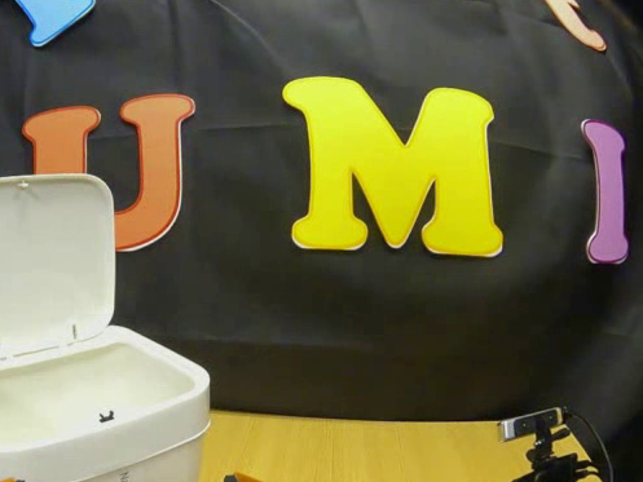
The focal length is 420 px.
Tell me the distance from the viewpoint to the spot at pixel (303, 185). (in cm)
61.5 cm
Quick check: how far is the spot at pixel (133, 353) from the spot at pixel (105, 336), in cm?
4.3 cm
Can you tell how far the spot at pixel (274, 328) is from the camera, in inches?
24.7 in
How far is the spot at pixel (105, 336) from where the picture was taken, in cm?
37.8 cm
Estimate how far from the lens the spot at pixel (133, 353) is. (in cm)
36.8 cm
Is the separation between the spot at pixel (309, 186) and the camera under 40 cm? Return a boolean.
false
